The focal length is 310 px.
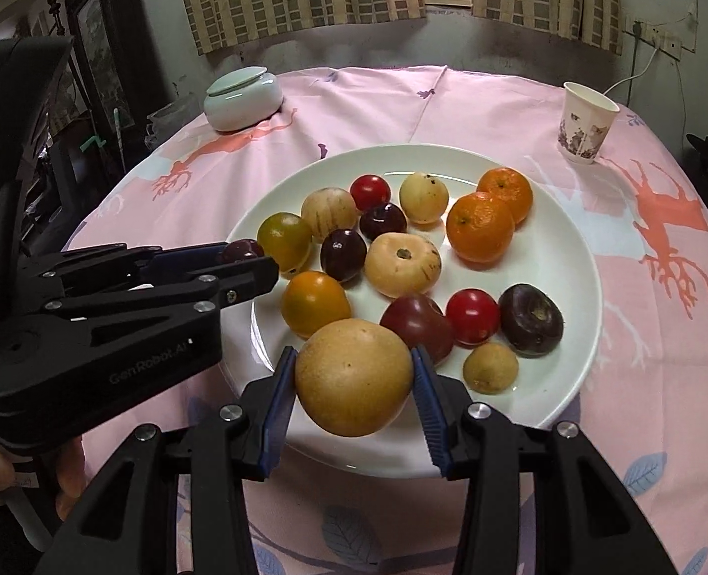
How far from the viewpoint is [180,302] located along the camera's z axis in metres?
0.092

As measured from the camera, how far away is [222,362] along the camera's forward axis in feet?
0.511

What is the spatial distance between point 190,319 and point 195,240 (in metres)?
0.230

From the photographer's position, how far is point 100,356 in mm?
52

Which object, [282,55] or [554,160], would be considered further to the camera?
[282,55]

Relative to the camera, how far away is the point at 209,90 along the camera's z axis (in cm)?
38.8

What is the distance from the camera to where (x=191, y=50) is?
949 mm

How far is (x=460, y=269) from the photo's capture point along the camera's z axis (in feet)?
0.659

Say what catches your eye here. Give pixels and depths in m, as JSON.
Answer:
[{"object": "tan round pear", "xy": [354, 378], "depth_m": 0.099}, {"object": "plum", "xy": [242, 250], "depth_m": 0.152}]

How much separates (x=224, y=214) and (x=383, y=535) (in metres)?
0.301

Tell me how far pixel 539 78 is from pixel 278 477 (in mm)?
1162

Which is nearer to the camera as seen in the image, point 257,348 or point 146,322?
point 146,322

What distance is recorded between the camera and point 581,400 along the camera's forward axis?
0.137m

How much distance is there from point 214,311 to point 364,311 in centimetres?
11.9

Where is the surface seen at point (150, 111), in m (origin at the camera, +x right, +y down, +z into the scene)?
(-1.068, -0.904, 1.137)

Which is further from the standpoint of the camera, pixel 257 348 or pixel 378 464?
pixel 257 348

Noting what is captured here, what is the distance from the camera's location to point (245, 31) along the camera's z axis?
790 mm

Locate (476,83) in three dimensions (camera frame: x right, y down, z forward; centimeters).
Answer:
(21.0, -34.8, 40.9)
